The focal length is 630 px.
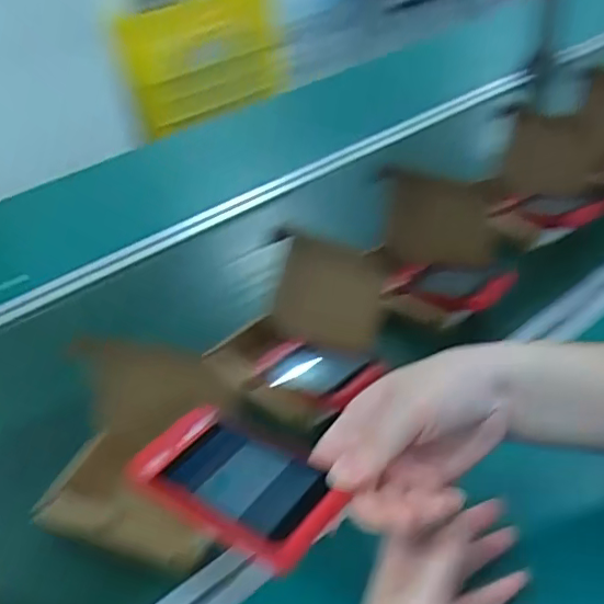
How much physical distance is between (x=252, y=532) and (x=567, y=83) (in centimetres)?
77.7

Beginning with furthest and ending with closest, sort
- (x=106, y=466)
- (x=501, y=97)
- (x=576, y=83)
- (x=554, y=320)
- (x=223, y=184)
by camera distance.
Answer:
1. (x=223, y=184)
2. (x=501, y=97)
3. (x=576, y=83)
4. (x=554, y=320)
5. (x=106, y=466)

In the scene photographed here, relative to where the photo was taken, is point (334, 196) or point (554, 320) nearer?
point (554, 320)

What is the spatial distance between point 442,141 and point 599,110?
0.268 meters

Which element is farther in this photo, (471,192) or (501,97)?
(501,97)

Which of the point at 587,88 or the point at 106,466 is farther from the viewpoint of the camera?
the point at 587,88

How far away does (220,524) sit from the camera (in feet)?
1.060

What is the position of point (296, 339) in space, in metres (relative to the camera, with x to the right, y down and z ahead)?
(-0.005, 0.036, 0.607)

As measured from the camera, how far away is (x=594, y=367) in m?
0.373

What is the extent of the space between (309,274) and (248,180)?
118.1 cm

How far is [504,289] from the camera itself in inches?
22.83

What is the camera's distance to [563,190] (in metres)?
0.768

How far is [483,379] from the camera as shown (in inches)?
14.01

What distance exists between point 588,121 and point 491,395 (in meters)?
0.577

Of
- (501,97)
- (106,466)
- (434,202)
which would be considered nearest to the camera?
(106,466)

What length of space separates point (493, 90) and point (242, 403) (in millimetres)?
746

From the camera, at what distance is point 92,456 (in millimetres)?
507

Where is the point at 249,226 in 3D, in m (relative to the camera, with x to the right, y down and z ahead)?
(-0.065, -0.092, 0.778)

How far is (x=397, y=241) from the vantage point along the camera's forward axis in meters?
0.710

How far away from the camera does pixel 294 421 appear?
53.0cm

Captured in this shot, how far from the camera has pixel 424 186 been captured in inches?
26.66

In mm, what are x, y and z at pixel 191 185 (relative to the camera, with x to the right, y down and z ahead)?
(-296, -310, 1701)

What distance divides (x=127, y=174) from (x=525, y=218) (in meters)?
1.214
